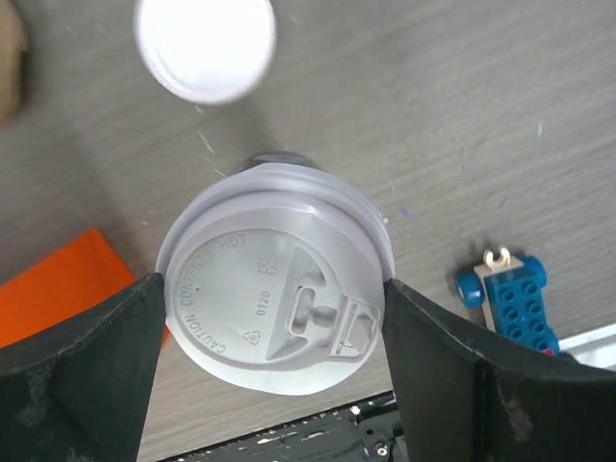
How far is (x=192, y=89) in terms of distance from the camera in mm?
286

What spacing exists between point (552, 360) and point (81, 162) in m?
0.344

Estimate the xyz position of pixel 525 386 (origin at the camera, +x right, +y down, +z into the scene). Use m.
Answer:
(0.033, 0.024, 0.065)

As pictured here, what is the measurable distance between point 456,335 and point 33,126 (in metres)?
0.351

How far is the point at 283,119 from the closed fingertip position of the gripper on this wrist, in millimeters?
198

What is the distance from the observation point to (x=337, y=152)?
0.324m

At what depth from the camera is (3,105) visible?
26.7 cm

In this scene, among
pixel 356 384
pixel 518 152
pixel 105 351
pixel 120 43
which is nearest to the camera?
pixel 105 351

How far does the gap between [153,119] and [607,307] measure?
1.322ft

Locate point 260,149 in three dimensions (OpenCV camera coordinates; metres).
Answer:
(-0.037, -0.063, 0.322)

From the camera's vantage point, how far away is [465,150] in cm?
32.5

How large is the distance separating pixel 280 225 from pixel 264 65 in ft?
0.620

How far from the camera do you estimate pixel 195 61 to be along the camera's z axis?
0.281 meters

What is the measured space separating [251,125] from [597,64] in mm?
251

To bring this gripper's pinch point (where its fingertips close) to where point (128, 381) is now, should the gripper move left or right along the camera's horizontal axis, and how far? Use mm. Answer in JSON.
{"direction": "left", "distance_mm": 36}

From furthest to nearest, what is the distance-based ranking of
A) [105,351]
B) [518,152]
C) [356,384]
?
[356,384], [518,152], [105,351]

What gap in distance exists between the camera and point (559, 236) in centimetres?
34.4

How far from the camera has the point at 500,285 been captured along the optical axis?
306 mm

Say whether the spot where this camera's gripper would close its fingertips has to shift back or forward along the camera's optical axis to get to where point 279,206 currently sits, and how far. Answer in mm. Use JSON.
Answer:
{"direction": "back", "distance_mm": 20}

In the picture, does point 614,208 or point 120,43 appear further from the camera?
point 614,208

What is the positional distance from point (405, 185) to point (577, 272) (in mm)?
163

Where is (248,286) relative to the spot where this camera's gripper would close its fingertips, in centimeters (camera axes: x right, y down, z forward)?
(-0.7, -0.2, -1.1)

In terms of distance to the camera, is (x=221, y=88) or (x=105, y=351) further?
(x=221, y=88)

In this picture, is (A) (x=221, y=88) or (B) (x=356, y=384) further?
(B) (x=356, y=384)

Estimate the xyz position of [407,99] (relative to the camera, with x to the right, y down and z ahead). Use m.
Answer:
(0.073, -0.097, 0.314)

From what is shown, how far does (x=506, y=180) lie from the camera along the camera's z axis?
0.331 meters

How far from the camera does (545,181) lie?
1.087 feet
